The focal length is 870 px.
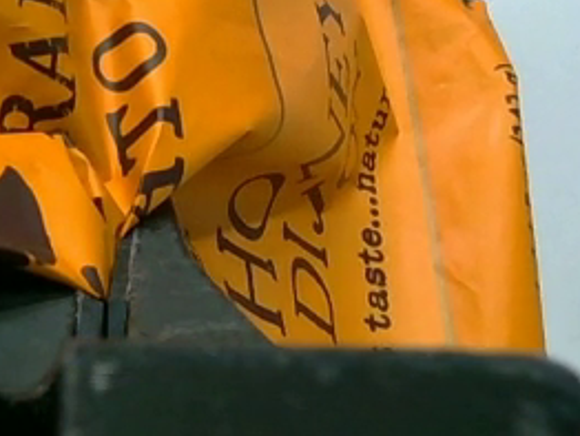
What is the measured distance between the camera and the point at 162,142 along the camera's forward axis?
0.125m

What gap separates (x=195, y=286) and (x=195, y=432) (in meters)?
0.065

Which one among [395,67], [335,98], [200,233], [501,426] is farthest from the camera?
[395,67]

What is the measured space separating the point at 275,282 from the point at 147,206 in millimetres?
49

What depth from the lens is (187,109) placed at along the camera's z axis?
0.131 m

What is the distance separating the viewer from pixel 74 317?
0.090m

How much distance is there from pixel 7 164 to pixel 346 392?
0.267ft

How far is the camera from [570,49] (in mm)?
732

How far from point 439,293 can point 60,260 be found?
0.111 m

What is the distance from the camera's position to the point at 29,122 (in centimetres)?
11.5

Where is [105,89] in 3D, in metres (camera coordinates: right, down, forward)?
(-0.027, -0.019, 0.125)

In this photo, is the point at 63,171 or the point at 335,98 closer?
the point at 63,171

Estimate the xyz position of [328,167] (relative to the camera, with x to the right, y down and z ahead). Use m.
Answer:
(0.007, -0.011, 0.179)

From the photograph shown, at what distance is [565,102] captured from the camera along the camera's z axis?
70.5cm

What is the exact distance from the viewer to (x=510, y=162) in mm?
217

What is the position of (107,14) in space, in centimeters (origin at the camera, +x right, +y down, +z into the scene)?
(-2.8, -3.1, 12.9)

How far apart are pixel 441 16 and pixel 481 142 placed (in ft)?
0.127

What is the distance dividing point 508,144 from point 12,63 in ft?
0.456

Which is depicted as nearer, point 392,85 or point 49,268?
point 49,268

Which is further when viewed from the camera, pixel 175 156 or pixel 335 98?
pixel 335 98

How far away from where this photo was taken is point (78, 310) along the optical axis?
93mm

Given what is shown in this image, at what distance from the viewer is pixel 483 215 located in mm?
207

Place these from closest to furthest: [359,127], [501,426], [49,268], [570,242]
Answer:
[501,426] < [49,268] < [359,127] < [570,242]
